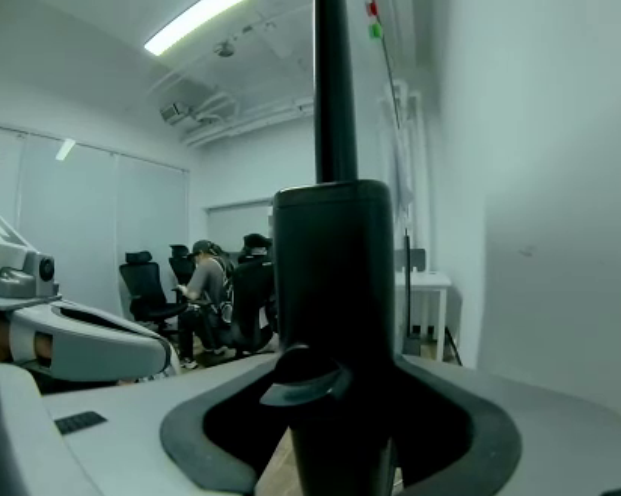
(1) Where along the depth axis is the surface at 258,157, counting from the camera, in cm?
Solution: I'd say 339.6 cm.
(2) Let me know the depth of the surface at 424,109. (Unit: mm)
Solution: 2390 mm or so.
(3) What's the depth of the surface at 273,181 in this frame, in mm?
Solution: Estimated at 3274 mm.
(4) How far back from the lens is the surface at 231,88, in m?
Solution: Looks like 3.189 m.
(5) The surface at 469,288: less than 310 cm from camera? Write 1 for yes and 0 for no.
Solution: 1
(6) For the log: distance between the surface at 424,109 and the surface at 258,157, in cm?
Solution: Close to 249.0 cm.
